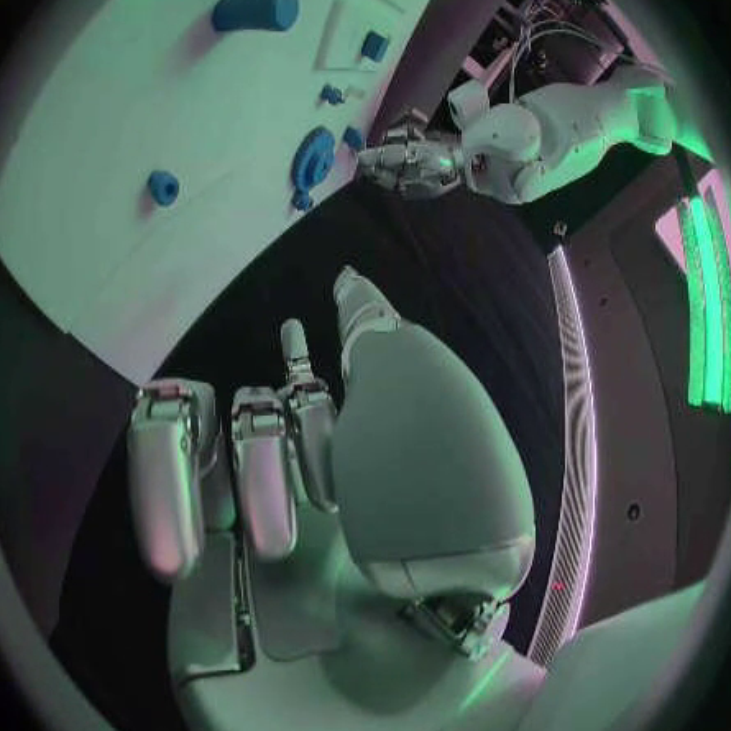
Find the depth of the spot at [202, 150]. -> 8.0 cm
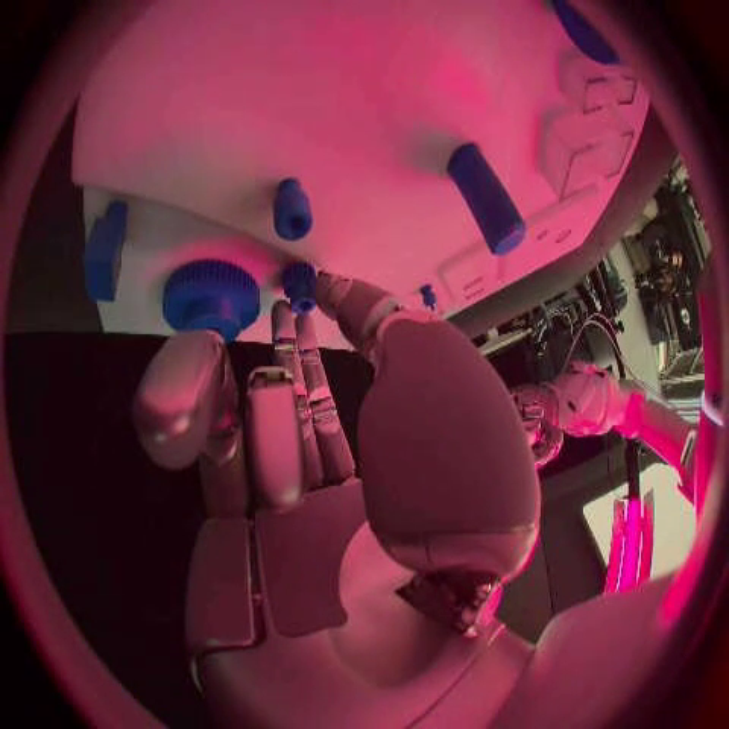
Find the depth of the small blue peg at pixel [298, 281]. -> 10.6 cm
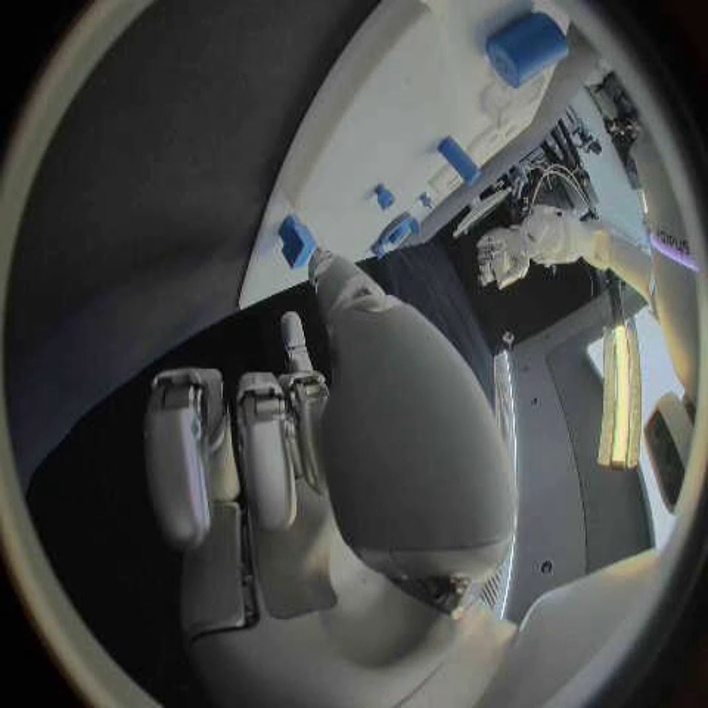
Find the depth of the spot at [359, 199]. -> 14.0 cm
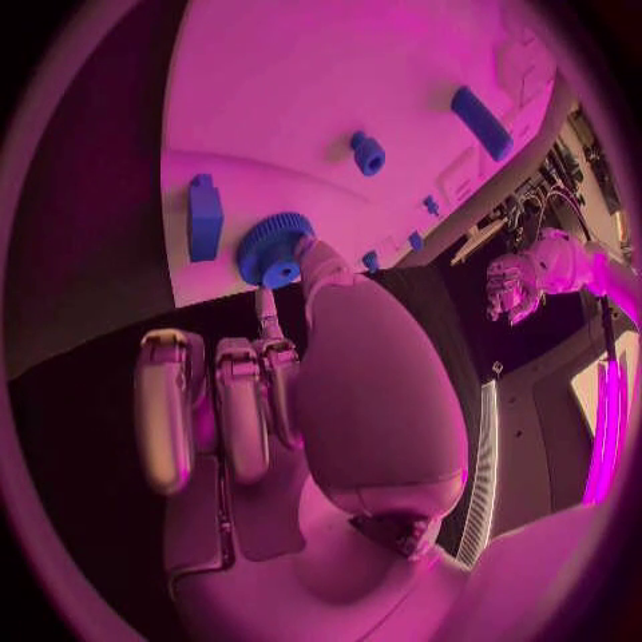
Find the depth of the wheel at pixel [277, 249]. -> 11.3 cm
